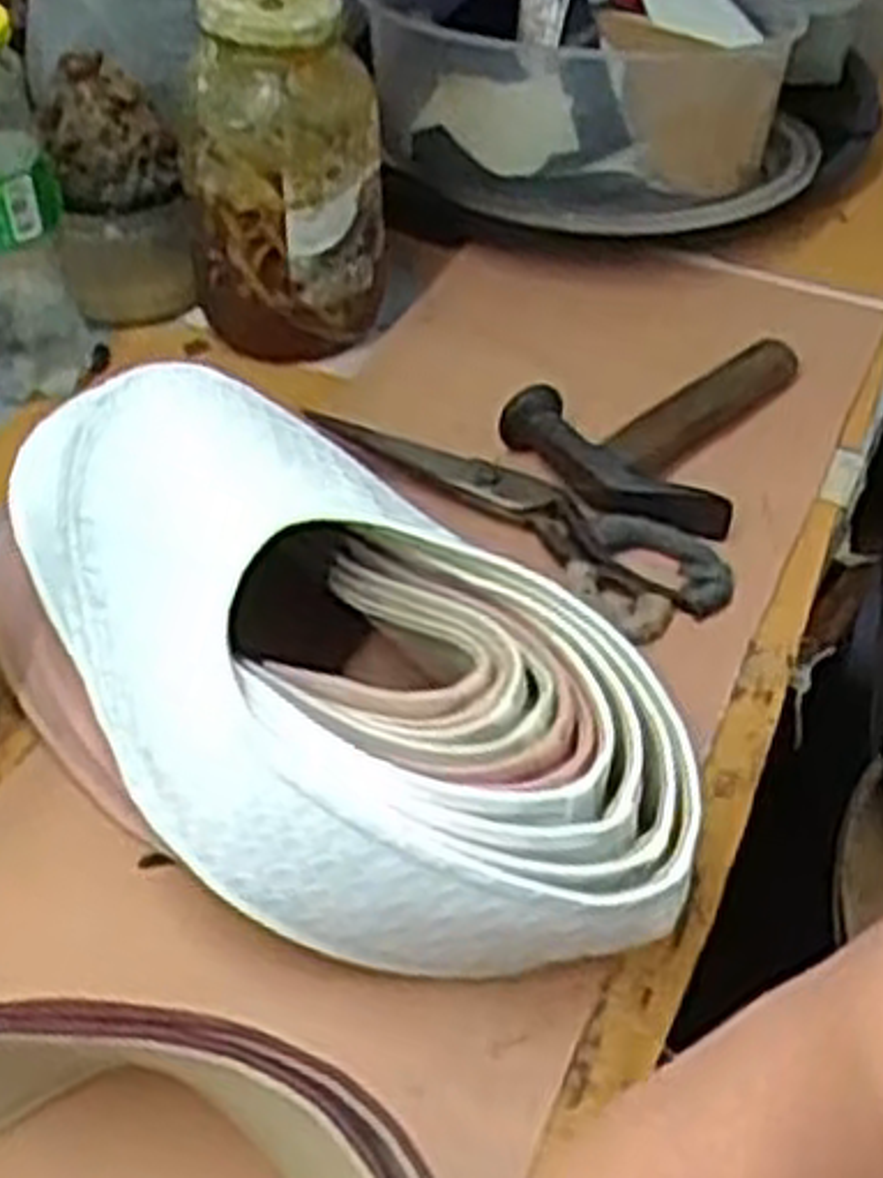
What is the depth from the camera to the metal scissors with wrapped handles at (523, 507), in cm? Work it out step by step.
Opposite edges: (305, 417), (733, 581)
Actual size parallel to the image plane ≈ 20.2 cm
Apparent size = √((733 - 305)² + (581 - 417)²) = 458 px
Focal length ≈ 1540 px
Distance from the camera = focal length · actual size / apparent size = 1540 · 20.2 / 458 = 67.9 cm
